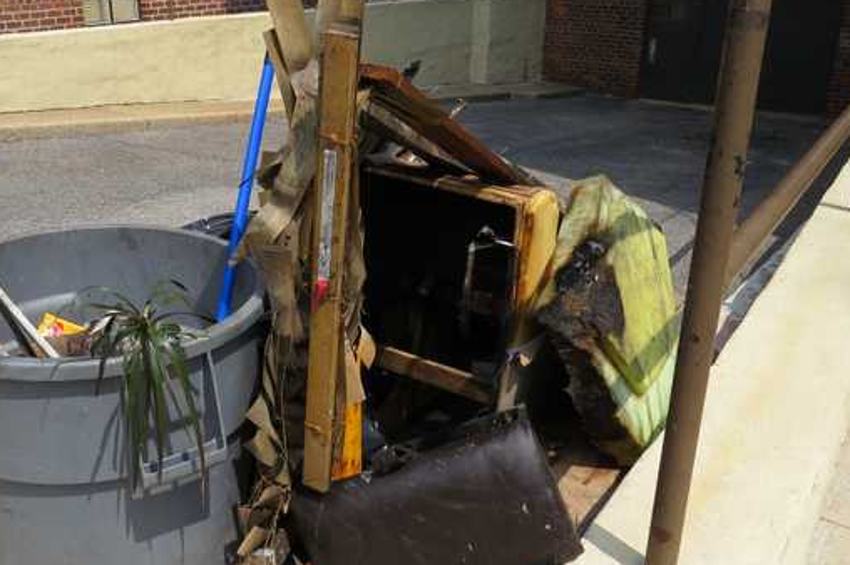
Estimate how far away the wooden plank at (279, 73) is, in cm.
210.2
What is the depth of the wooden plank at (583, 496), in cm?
260.9
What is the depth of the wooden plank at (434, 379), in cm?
263.1
